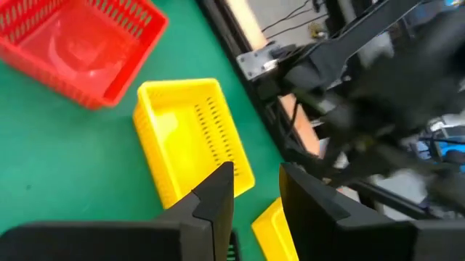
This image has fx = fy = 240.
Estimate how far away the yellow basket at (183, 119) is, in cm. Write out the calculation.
True span: about 12.1 cm
Edge pixels: (145, 154), (234, 124)
Apparent span = sqrt((234 - 145)^2 + (154 - 124)^2) = 94 px
Depth = focal length * true span / apparent span = 240 * 12.1 / 94 = 30.9 cm
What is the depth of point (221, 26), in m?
0.464
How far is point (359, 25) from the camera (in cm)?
37.6
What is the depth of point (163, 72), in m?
0.349
